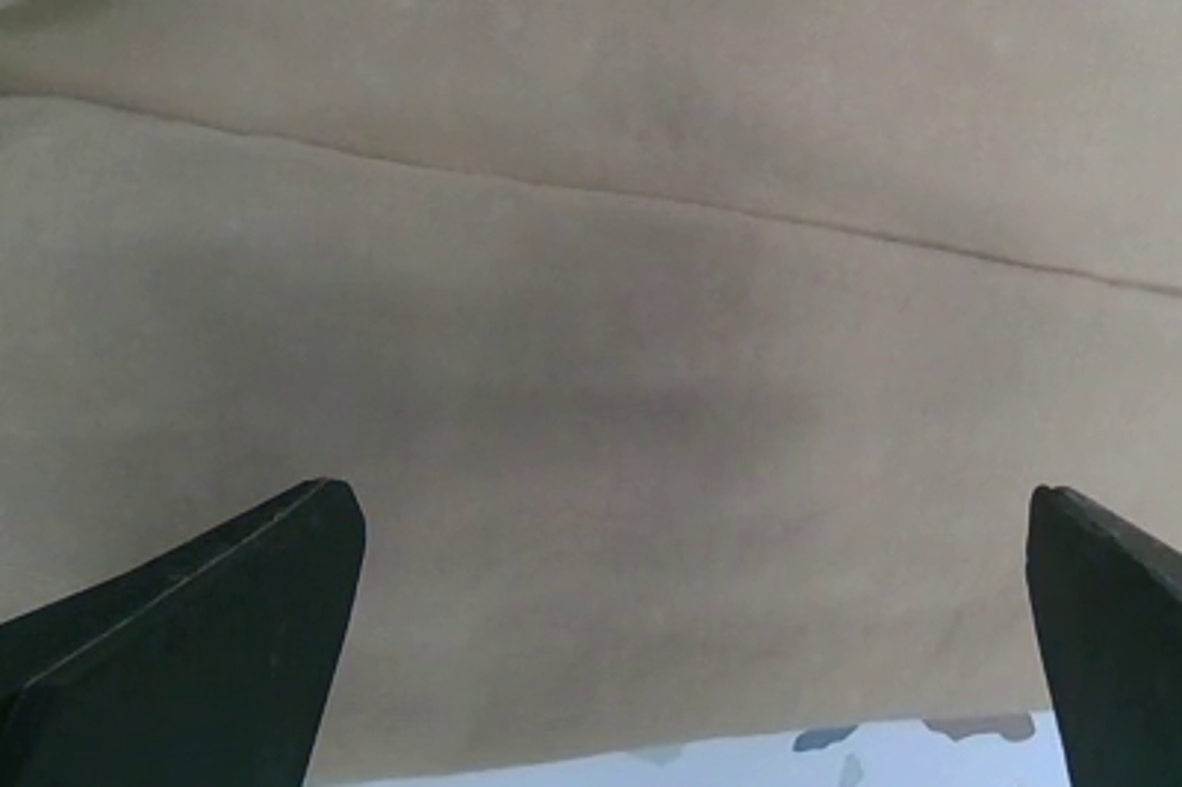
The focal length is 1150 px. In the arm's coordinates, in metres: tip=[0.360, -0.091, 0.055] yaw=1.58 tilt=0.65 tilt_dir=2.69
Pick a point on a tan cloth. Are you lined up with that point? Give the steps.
Tan cloth: at (738, 196)
Spot straight below the gripper: (611, 399)
Error right in the picture ≈ 0.022 m
Error up in the picture ≈ 0.033 m
Picture right, in the arm's axes = (cos(yaw), sin(yaw)) = (cos(1.58), sin(1.58)) = (-0.009, 1.000)
Picture up, in the arm's axes = (-sin(yaw), cos(yaw)) = (-1.000, -0.009)
Move = error right · picture right + error up · picture up = 0.022 · (-0.009, 1.000) + 0.033 · (-1.000, -0.009) = (-0.033, 0.022) m
Target = tip + move = (0.360, -0.091) + (-0.033, 0.022) = (0.327, -0.069) m
Length of the move = √((-0.033)² + 0.022²) = 0.040 m
Lined up (within 0.02 m)? 0.040 ≥ 0.02, so no
